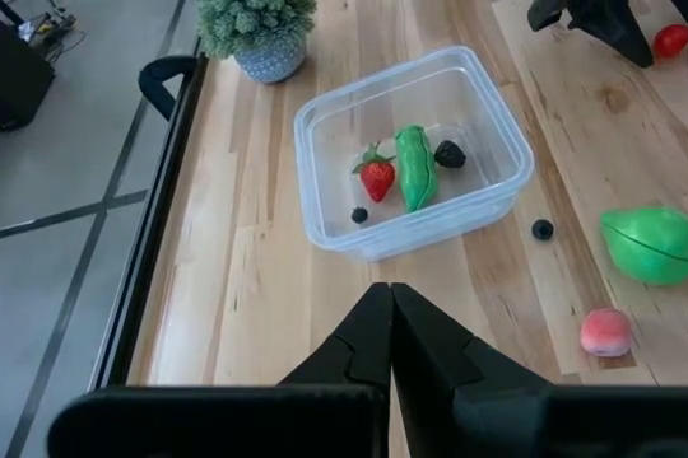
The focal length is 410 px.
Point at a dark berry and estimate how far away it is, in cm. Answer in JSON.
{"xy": [450, 157], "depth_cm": 36.0}
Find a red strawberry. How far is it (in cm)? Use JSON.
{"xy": [376, 171], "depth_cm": 36.7}
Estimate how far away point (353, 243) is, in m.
0.298
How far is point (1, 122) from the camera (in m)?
2.998
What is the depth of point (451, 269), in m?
0.320
